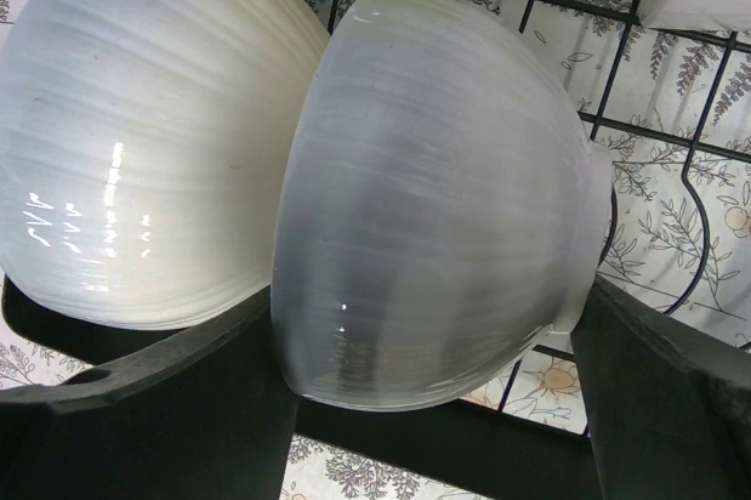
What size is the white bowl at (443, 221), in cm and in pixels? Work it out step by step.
Real span ≈ 9.0 cm
Opposite edges: (394, 409), (492, 18)
Apparent span = √((492 − 394)² + (409 − 18)²) = 403 px
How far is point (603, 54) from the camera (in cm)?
20.9
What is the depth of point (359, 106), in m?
0.099
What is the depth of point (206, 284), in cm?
13.7
